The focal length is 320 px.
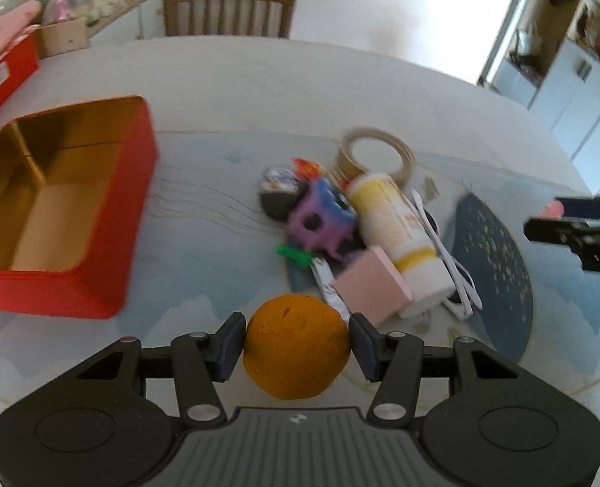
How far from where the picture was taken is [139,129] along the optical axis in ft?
0.713

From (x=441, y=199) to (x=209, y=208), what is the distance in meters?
0.223

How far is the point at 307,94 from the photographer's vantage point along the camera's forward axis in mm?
373

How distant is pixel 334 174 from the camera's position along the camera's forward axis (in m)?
0.293

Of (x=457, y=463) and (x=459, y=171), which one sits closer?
(x=457, y=463)

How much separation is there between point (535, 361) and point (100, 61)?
72.3 centimetres

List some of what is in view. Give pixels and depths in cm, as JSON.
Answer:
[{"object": "open red tin", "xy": [63, 212], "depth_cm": 23.0}, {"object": "orange", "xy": [296, 346], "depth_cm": 12.7}, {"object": "table", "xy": [257, 88], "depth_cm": 36.8}]

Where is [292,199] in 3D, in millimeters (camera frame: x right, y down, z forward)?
(-6, -35, 251)

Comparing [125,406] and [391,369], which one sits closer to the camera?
[125,406]

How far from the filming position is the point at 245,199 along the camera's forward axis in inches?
10.35

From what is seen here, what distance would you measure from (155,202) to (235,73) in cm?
24.7

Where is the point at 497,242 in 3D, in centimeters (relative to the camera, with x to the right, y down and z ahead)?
(20.0, -0.1, 27.6)

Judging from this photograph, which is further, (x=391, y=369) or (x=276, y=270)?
(x=276, y=270)

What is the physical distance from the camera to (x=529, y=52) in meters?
1.922

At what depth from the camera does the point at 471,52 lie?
3.333 ft

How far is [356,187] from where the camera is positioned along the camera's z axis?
23.8 centimetres

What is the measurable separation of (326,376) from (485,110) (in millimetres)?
536

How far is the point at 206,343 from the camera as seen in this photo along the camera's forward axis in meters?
0.101
